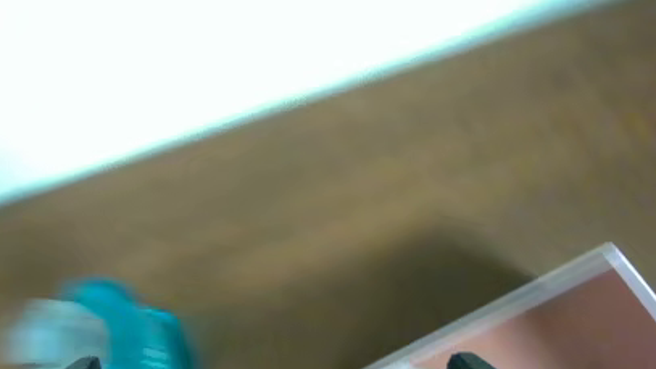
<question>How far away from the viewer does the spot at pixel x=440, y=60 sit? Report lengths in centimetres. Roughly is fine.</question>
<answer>48cm</answer>
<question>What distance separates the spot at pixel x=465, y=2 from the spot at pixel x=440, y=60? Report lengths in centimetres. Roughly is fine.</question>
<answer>6cm</answer>
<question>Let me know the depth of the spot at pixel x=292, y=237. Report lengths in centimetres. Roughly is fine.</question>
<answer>41cm</answer>
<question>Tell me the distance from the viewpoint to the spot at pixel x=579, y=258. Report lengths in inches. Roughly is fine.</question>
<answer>16in</answer>
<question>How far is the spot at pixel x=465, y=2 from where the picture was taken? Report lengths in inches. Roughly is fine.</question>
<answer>17in</answer>
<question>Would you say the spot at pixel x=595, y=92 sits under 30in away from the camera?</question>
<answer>Yes</answer>
